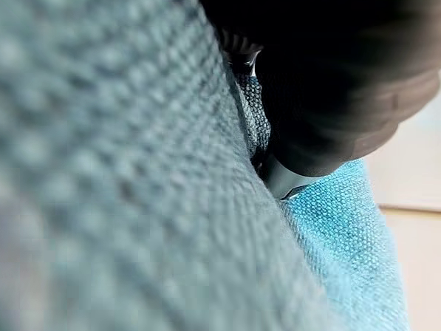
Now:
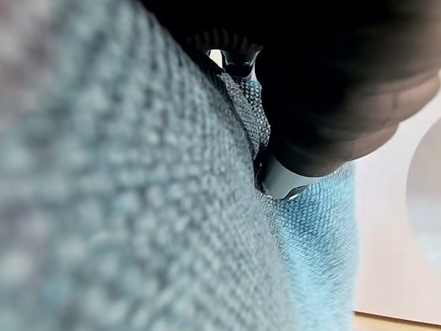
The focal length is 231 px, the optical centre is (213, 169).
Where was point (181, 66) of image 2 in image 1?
moved
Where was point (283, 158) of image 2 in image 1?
on the gripper
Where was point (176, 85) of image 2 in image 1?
moved
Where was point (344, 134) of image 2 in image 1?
on the gripper
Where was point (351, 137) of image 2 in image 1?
on the gripper
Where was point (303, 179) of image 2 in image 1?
on the gripper
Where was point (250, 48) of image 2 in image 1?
on the gripper
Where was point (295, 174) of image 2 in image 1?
on the gripper
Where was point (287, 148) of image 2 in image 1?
on the gripper
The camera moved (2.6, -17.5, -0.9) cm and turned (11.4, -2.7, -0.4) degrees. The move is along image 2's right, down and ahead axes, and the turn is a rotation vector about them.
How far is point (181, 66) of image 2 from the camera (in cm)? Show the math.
Match in image 1: it moved, so can't triangulate
Depth ≈ 5.6 cm
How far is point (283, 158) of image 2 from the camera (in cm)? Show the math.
Match in image 1: it moves with the camera, so can't triangulate
Depth ≈ 7.8 cm
